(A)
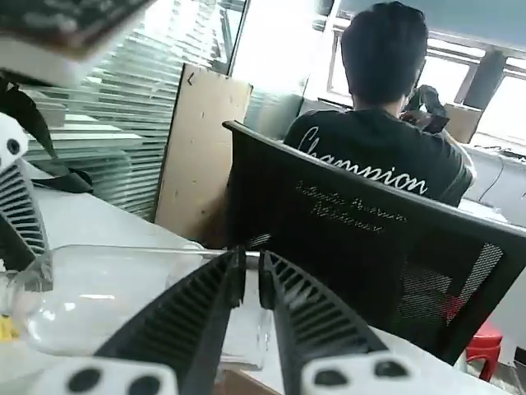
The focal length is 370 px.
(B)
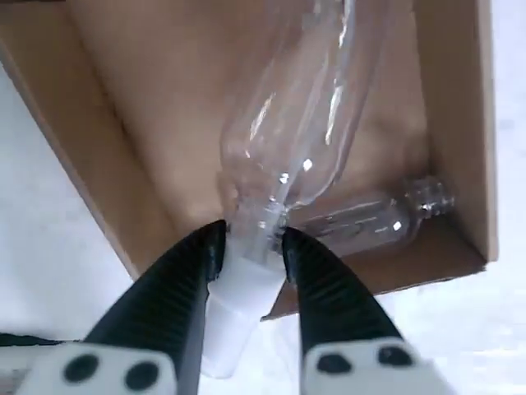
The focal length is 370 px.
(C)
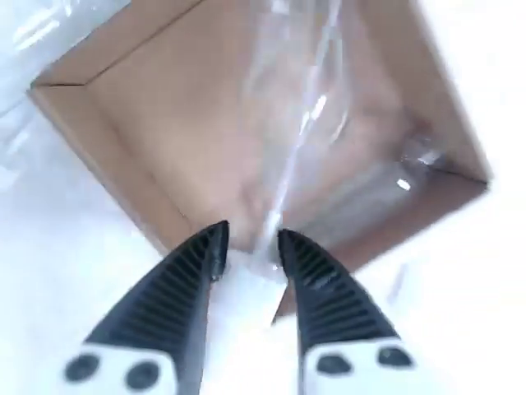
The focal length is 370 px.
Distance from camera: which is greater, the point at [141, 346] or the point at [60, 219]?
point at [60, 219]
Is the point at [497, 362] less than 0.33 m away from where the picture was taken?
Yep.
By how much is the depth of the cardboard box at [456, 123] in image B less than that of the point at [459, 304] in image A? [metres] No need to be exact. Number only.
0.39
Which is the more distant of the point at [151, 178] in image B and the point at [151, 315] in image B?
point at [151, 178] in image B
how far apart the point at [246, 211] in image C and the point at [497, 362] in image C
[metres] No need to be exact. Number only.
0.20
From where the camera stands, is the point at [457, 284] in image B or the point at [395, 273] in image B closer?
point at [395, 273] in image B
